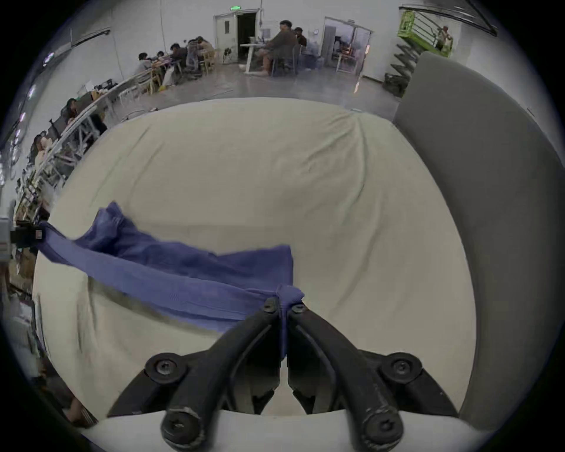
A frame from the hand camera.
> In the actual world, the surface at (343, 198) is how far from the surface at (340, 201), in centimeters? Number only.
1.3
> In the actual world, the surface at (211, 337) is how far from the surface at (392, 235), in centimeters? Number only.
41.4
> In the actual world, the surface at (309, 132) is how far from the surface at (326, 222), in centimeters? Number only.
35.0
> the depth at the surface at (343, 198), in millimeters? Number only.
368
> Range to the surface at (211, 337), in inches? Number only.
8.5
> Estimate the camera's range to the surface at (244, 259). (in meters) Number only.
0.229
